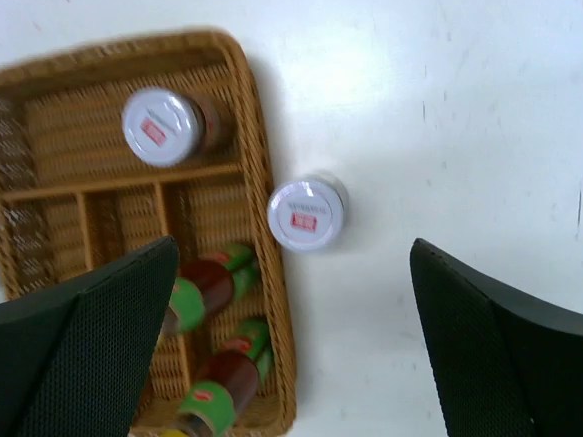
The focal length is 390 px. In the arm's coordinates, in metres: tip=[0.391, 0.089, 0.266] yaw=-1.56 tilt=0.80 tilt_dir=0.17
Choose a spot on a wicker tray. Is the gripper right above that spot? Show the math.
Wicker tray: pixel (54, 122)
Going straight down, the gripper lands at: (334, 203)
Gap right in the picture ≈ -0.322 m
Gap up in the picture ≈ 0.074 m
Picture right, in the arm's axes = (cos(yaw), sin(yaw)) = (cos(-1.56), sin(-1.56)) = (0.011, -1.000)
Picture up, in the arm's axes = (-sin(yaw), cos(yaw)) = (1.000, 0.011)
Move = gap right × picture right + gap up × picture up = -0.322 × (0.011, -1.000) + 0.074 × (1.000, 0.011) = (0.070, 0.323) m
Target = tip + move = (0.391, 0.089) + (0.070, 0.323) = (0.461, 0.412) m
Length of the move = √(0.070² + 0.323²) = 0.330 m
Lined up (within 0.02 m)? 0.330 ≥ 0.02, so no
